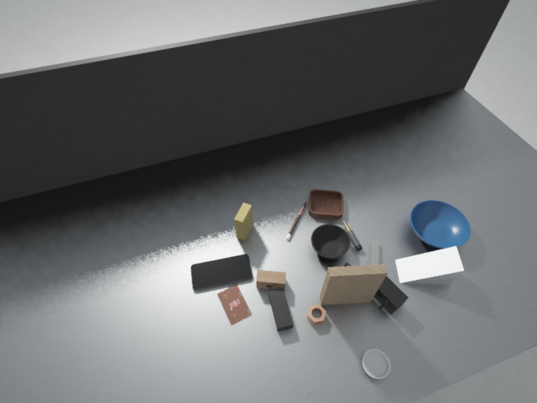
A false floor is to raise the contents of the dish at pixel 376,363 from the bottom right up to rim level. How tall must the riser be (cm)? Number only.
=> 0.9
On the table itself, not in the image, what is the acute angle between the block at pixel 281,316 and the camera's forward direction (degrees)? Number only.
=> 13
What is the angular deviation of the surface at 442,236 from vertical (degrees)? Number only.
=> 89
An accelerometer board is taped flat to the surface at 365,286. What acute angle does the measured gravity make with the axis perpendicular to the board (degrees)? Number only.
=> 90
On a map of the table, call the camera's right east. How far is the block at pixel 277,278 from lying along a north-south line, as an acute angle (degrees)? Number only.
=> 85
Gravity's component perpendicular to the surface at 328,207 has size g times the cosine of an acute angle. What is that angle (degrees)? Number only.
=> 0
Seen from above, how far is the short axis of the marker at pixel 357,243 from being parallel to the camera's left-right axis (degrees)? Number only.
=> 18
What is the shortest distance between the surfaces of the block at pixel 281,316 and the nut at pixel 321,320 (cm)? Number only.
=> 3.8
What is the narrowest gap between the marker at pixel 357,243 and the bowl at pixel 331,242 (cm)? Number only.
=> 1.9
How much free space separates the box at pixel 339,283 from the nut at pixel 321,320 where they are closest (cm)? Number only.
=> 0.8
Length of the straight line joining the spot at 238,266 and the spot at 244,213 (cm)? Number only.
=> 13.3
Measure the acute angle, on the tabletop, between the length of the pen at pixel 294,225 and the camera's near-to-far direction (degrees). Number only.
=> 25
